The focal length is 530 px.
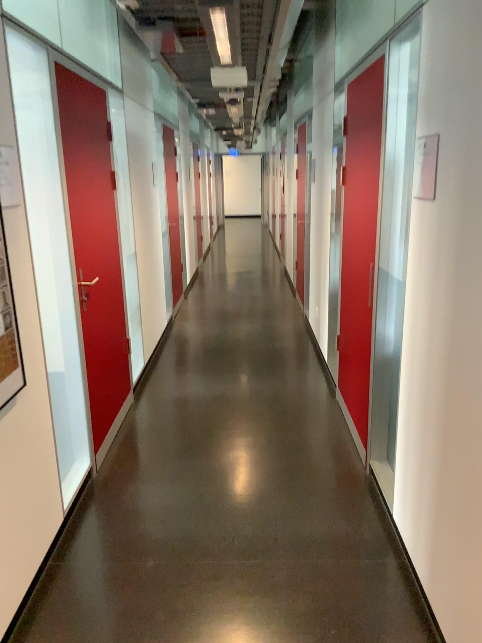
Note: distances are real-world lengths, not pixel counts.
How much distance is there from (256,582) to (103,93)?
279cm

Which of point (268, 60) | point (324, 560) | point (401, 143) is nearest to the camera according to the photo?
point (324, 560)

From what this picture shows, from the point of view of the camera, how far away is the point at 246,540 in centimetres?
240

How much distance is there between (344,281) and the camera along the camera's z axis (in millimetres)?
3213

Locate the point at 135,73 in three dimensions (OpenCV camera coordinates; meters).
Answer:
(-0.82, -1.89, 4.17)

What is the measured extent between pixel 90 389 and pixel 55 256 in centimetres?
81

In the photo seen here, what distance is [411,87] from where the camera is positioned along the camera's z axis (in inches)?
87.4

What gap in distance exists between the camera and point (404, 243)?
241 centimetres

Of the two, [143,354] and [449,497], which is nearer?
[449,497]

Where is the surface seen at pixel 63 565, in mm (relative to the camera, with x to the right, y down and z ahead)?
(-762, 1077, 2291)

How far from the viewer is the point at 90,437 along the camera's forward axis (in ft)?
9.58

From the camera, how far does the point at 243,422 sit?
353 centimetres

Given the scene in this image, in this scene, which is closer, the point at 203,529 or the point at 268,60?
the point at 203,529

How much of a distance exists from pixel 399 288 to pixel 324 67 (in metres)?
2.33

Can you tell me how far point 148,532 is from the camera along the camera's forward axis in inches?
96.7

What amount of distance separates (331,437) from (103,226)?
1.90 metres

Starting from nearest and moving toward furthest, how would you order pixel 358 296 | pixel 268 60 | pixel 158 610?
1. pixel 158 610
2. pixel 358 296
3. pixel 268 60

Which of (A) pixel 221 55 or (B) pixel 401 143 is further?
(A) pixel 221 55

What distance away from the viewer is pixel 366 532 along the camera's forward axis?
2.42m

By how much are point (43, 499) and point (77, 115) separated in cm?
193

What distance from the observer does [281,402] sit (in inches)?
150

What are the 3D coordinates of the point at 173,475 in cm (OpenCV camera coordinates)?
(-37, 88, 292)

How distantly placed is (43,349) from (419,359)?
1.50 metres
